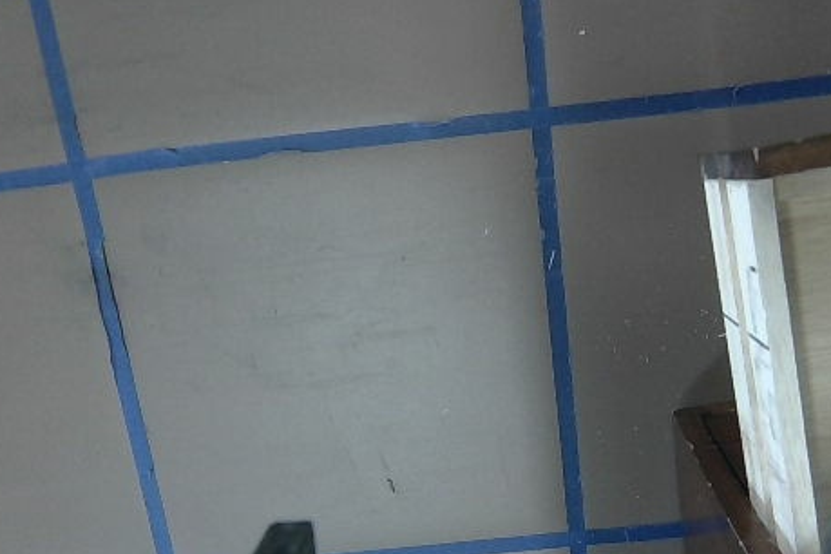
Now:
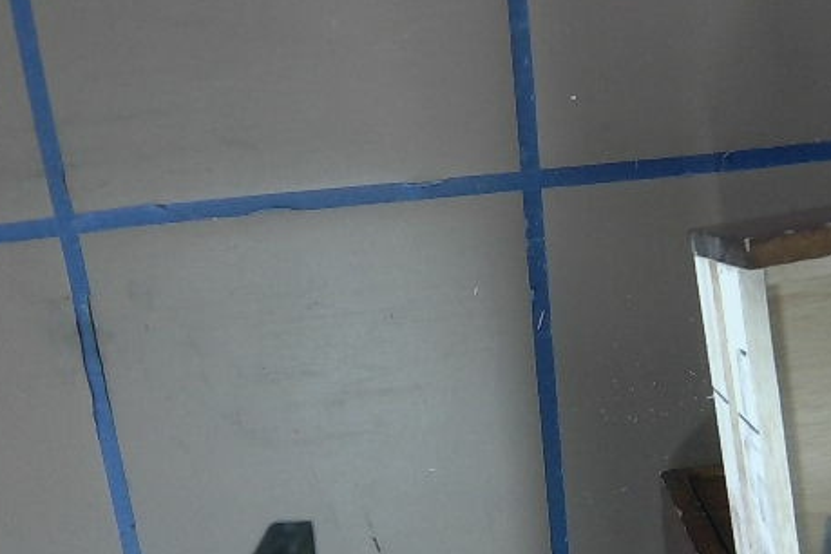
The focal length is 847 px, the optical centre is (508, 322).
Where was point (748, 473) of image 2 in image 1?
[759, 394]
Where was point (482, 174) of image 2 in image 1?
[491, 113]
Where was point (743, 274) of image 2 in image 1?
[752, 186]
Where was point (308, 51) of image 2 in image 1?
out of view
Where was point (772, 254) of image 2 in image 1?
[781, 164]
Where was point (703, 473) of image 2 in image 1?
[715, 410]
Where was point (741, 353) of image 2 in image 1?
[751, 270]
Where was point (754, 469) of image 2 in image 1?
[764, 388]
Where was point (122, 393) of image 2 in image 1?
[138, 338]
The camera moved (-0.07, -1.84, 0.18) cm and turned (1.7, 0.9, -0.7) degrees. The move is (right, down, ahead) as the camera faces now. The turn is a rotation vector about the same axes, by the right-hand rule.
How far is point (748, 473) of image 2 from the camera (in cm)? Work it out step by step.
Match in image 1: (759, 394)
Lens distortion: small
With the camera's turn undone = (759, 394) rotated by (-1.7, -0.9, 0.7) degrees = (744, 422)
Parallax in y = 422 - 473 = -51 px
Pixels from centre = 422 - 322 = 100 px
Depth = (focal length * move down - pixels from centre * move ahead) / parallax = (847 * (-1.84) - 100 * 0.18) / (-51) = (-1558.48 - 18) / (-51) = -1576.48 / (-51) = 30.9 cm
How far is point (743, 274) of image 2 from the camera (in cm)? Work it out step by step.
Match in image 1: (752, 186)
Lens distortion: small
With the camera's turn undone = (752, 186) rotated by (-1.7, -0.9, 0.7) degrees = (738, 215)
Parallax in y = 215 - 274 = -59 px
Pixels from centre = 215 - 322 = -107 px
Depth = (focal length * move down - pixels from centre * move ahead) / parallax = (847 * (-1.84) - (-107) * 0.18) / (-59) = (-1558.48 - (-19.26)) / (-59) = -1539.22 / (-59) = 26.1 cm
